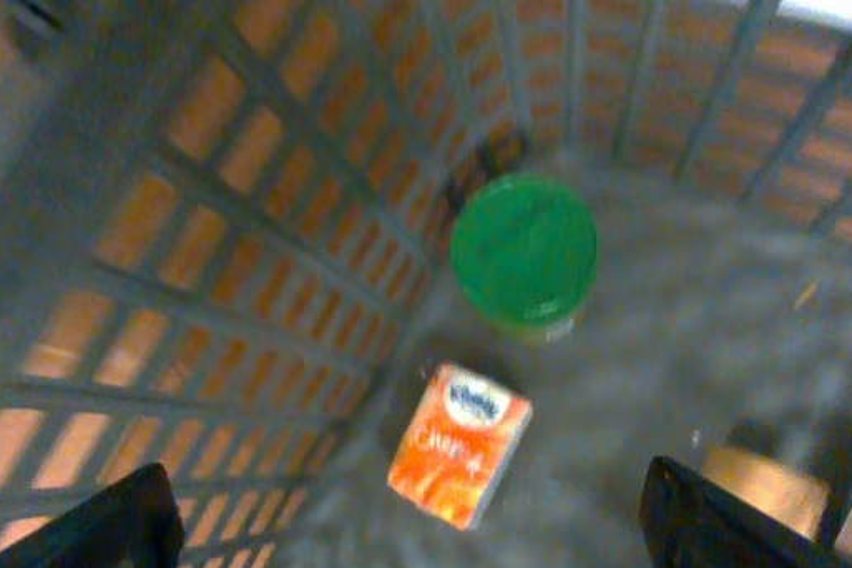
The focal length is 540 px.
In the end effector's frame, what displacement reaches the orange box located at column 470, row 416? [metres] right 0.032 m, down 0.109 m, forward 0.160 m
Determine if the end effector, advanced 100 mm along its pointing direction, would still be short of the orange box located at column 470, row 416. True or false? true
